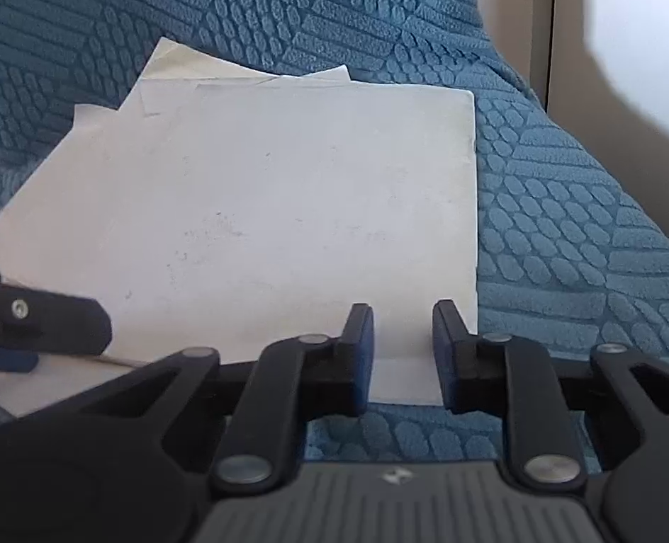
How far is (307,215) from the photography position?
20.4 centimetres

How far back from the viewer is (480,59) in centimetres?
31.2

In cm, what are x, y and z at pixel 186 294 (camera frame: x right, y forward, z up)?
(-5.2, 18.2, -0.9)

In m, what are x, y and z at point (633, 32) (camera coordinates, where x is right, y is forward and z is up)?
(0.195, 0.280, 0.153)

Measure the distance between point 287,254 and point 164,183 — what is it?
78 mm

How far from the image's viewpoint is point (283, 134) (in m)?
0.25

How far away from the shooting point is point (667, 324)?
15.5 centimetres

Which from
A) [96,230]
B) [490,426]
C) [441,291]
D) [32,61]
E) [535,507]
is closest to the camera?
[535,507]

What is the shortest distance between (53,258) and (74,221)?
0.02m

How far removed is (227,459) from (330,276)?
121mm

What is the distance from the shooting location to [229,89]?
29.7cm

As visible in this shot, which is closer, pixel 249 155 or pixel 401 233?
pixel 401 233

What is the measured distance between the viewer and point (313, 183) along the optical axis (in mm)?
217

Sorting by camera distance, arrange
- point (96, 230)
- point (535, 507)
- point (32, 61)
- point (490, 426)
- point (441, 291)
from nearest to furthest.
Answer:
point (535, 507) → point (490, 426) → point (441, 291) → point (96, 230) → point (32, 61)

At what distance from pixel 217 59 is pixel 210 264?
0.578ft

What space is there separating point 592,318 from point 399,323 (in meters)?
0.07

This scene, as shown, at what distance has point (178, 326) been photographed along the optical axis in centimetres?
17.3

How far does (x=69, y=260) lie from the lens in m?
0.20

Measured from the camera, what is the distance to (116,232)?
8.21 inches

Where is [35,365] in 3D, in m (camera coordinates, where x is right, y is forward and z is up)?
(-0.113, 0.176, -0.039)

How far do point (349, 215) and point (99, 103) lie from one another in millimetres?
206

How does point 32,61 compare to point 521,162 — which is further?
point 32,61

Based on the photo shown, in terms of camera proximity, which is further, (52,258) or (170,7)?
(170,7)
